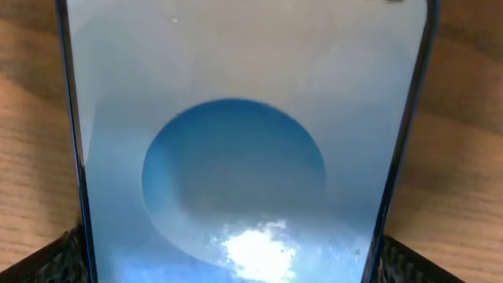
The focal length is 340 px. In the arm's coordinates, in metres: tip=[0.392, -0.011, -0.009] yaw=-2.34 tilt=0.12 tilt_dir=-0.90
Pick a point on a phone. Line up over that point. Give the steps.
Phone: pixel (244, 58)
Spot straight below the gripper: (227, 254)
Offset right in the picture ≈ 0.004 m
Offset up in the picture ≈ 0.055 m
Picture right, in the arm's axes = (cos(yaw), sin(yaw)) = (cos(-2.34), sin(-2.34)) = (-0.696, -0.718)
Picture up, in the arm's axes = (-sin(yaw), cos(yaw)) = (0.718, -0.696)
Move = offset right × picture right + offset up × picture up = 0.004 × (-0.696, -0.718) + 0.055 × (0.718, -0.696) = (0.037, -0.041) m
Goal = tip + move = (0.392, -0.011) + (0.037, -0.041) = (0.429, -0.052) m
Distance to move = √(0.037² + (-0.041)²) = 0.055 m
Lined up already (within 0.02 m)? 0.055 ≥ 0.02, so no
